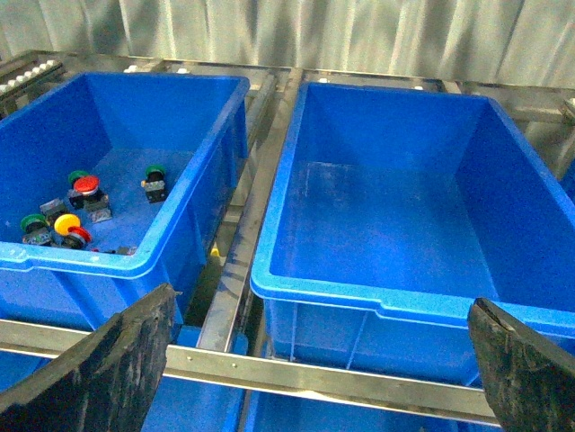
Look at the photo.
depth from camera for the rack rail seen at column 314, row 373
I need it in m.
About 0.404 m.
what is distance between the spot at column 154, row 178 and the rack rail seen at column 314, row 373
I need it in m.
About 0.466 m.
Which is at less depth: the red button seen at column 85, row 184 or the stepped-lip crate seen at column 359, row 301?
The stepped-lip crate.
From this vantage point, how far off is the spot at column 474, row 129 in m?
About 0.686 m.
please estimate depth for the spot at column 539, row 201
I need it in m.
About 0.451 m.
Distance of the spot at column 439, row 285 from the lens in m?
About 0.533 m.
